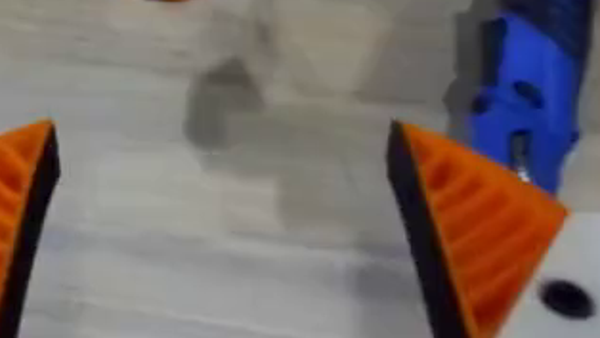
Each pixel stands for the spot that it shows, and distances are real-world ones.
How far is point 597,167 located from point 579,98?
40 mm

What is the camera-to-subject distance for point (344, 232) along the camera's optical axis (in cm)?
41.9

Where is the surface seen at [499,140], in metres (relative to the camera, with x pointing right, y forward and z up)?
(0.100, 0.368, 0.015)

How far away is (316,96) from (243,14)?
6.3 cm

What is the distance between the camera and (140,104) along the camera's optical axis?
403mm

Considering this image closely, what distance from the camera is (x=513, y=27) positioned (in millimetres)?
362

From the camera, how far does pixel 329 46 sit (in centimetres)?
39.7

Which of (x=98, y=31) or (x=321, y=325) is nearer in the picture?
(x=98, y=31)

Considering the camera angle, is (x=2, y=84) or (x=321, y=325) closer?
(x=2, y=84)

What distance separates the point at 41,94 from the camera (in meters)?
0.401

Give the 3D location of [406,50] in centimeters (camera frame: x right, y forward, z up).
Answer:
(5.9, 39.8, 6.7)

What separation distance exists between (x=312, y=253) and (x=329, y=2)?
147 mm

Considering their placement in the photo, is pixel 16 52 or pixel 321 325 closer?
pixel 16 52

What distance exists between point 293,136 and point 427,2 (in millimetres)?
106

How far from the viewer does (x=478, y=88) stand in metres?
0.402

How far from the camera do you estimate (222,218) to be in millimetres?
417

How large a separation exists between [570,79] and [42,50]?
0.289 metres

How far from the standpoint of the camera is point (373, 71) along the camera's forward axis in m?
0.400

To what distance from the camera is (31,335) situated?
0.433m

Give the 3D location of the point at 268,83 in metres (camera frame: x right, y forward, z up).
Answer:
(-0.018, 0.401, 0.050)

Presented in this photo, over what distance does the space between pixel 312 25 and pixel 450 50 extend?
0.255 feet
